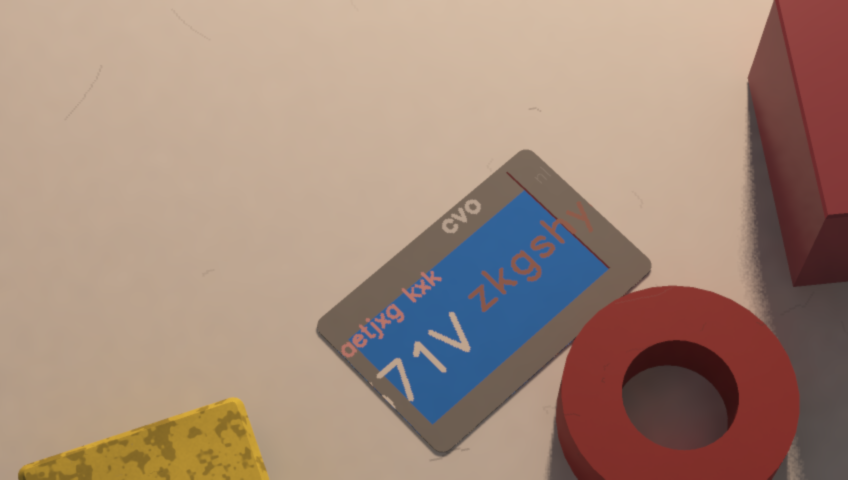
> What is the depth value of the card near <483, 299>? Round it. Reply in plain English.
Roughly 55 centimetres from the viewpoint.
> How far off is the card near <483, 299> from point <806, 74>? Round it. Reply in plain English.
It's about 11 centimetres.
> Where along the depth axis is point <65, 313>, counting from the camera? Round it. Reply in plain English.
54 centimetres.
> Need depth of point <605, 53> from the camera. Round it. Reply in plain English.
That's 58 centimetres.
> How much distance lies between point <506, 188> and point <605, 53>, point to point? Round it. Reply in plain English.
About 6 centimetres.
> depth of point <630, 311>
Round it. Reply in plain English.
Roughly 53 centimetres from the viewpoint.
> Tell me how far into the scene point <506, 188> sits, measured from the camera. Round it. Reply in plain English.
Roughly 56 centimetres from the viewpoint.
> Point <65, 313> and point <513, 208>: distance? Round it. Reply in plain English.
Somewhere around 13 centimetres.
